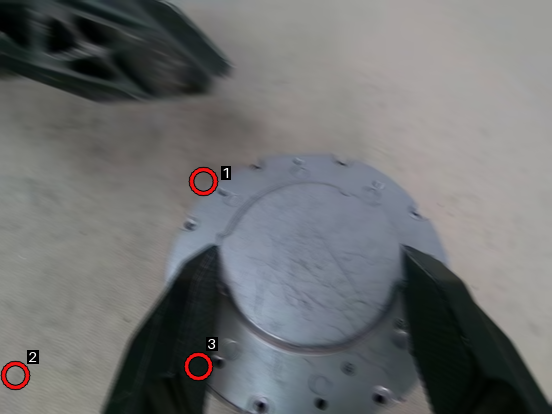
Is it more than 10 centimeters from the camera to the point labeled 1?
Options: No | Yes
Yes
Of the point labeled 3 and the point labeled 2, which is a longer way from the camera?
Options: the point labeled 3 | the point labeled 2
the point labeled 2
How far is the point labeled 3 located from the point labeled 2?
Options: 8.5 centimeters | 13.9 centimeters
8.5 centimeters
